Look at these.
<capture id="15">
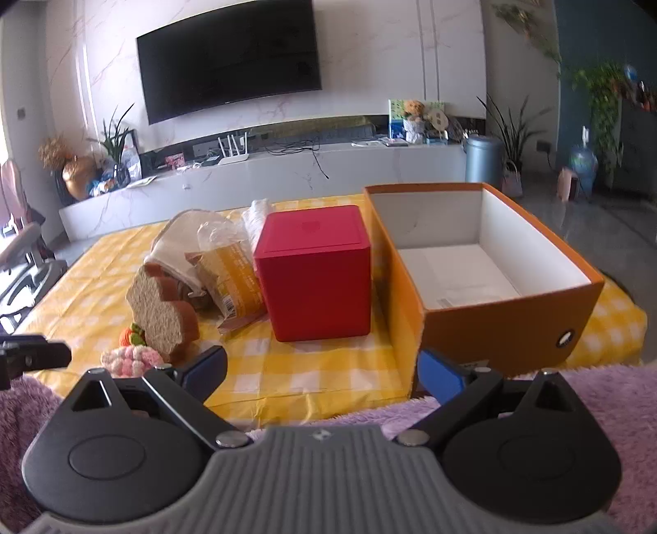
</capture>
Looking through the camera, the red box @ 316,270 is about 31.0 cm away.
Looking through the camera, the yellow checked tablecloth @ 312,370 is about 32.1 cm away.
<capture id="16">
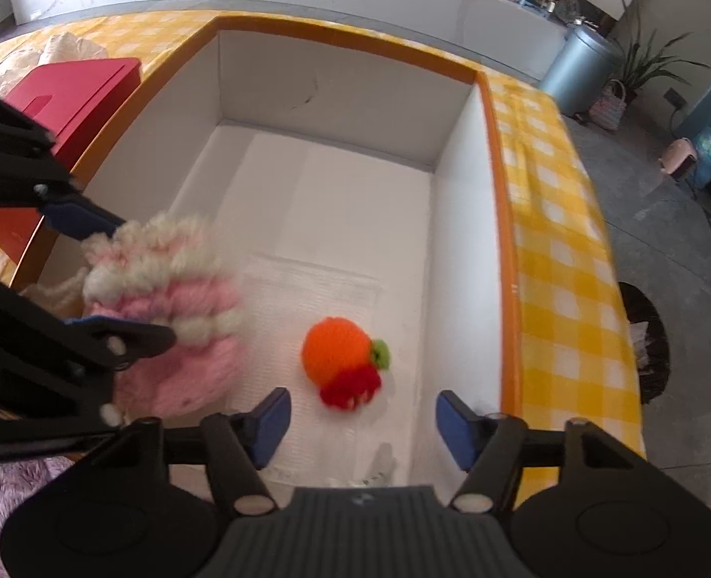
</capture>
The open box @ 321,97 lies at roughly 28.2 cm from the camera.
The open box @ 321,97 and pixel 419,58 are 8.8 cm apart.
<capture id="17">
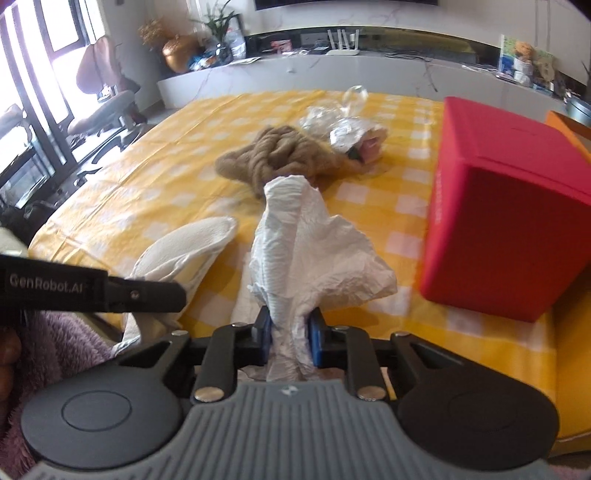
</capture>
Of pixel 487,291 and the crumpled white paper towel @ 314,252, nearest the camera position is the crumpled white paper towel @ 314,252.
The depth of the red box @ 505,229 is 12.2 cm.
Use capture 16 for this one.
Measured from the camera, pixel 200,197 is 27.5 cm away.
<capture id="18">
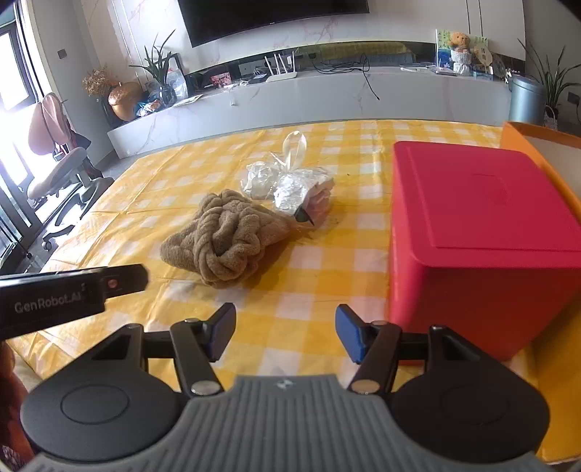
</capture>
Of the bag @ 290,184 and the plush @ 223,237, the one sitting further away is the bag.
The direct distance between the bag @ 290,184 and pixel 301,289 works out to 10.6 cm.
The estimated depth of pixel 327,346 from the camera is 20.2 cm.
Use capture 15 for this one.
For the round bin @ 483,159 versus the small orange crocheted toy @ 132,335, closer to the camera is the small orange crocheted toy.
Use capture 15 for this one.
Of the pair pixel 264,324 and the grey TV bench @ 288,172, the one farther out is the grey TV bench @ 288,172.
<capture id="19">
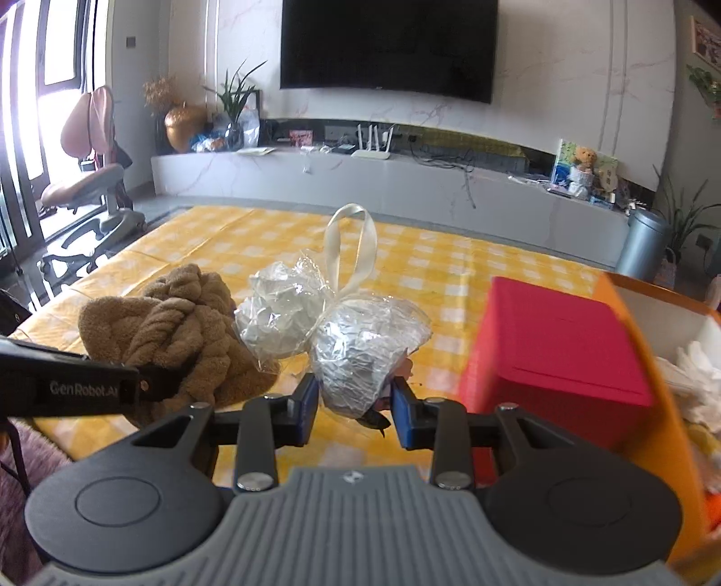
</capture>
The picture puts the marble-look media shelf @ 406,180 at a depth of 166.4 cm.
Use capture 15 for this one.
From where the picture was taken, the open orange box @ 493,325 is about 22.6 cm away.
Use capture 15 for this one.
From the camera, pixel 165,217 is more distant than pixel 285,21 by 55.3 cm.
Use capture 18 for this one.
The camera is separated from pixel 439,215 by 11.6 cm.
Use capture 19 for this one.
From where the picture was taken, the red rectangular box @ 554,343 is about 18.9 cm away.
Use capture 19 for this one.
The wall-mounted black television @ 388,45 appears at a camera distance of 140.9 cm.
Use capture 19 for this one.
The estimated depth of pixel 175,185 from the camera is 209.5 cm.
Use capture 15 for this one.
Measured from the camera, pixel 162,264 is 37.0 cm away.
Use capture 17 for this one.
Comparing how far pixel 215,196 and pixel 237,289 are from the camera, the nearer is pixel 237,289.
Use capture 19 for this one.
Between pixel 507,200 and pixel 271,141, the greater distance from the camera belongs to pixel 271,141.
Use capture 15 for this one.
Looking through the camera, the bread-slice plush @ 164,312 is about 32.2 cm away.
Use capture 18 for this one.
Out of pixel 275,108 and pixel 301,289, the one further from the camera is pixel 275,108.
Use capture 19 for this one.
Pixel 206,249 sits 52.6 cm from the camera.
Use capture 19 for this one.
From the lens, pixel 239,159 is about 186.3 cm away.
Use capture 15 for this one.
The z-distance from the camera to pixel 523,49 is 145.4 cm.
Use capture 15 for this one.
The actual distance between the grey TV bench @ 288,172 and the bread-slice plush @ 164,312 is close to 163.8 cm.
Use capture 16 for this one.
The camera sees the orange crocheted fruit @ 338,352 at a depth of 20.8 cm.
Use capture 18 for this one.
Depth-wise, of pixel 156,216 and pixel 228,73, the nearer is pixel 156,216.
